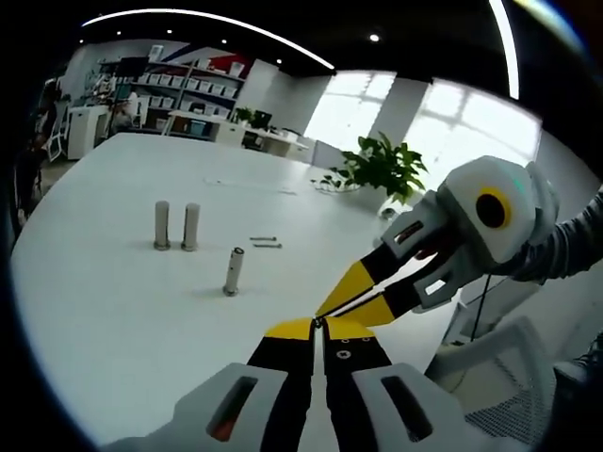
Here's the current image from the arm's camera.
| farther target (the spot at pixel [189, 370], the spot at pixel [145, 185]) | The spot at pixel [145, 185] |
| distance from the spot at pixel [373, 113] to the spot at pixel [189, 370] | 3644 millimetres |
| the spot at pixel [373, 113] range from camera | 2866 millimetres |
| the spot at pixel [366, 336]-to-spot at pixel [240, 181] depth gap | 465 millimetres |
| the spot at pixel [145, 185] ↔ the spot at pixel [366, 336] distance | 481 millimetres |
